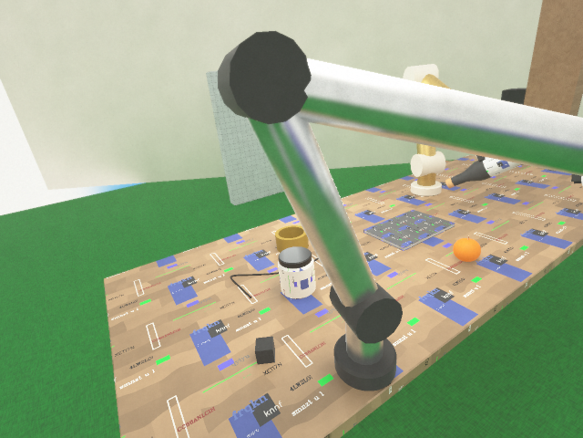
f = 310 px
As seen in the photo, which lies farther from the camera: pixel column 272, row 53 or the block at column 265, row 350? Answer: the block at column 265, row 350
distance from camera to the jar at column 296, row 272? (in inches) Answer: 26.4 in
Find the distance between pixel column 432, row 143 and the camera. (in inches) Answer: 13.0 in
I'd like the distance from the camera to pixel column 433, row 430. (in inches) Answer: 41.3 in
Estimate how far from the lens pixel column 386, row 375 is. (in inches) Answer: 18.6 in
